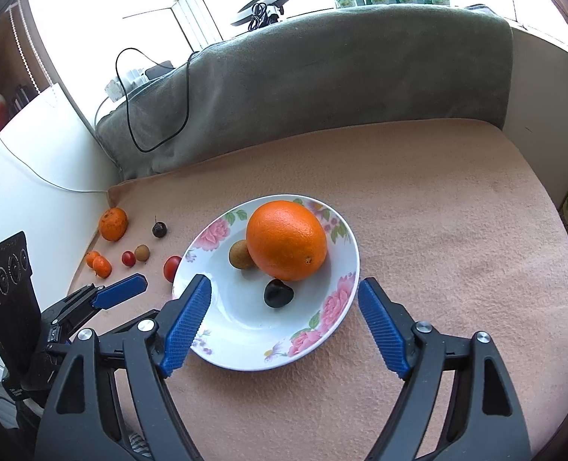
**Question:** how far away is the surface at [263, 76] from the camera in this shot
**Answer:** That's 26 cm.

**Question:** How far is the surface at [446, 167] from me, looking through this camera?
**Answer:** Somewhere near 22 cm.

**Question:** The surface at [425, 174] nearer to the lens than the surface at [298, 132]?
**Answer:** yep

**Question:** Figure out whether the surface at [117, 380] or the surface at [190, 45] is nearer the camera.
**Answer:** The surface at [117, 380] is closer.

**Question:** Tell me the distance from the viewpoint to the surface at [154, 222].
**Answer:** Approximately 37 cm.

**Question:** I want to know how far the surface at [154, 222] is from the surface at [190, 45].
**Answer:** I get 95 cm.

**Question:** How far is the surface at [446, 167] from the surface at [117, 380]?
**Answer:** About 49 cm.

